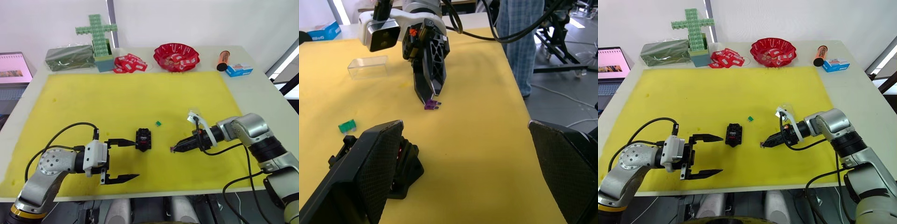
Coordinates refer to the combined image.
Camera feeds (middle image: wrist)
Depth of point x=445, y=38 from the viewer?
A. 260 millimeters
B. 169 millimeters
A

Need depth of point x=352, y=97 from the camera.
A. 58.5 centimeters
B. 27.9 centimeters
B

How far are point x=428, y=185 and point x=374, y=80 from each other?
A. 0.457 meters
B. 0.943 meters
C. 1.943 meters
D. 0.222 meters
D

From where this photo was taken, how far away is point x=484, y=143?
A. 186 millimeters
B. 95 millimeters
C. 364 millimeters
A

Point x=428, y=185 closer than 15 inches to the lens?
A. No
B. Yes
B

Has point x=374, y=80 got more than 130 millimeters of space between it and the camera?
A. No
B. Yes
B

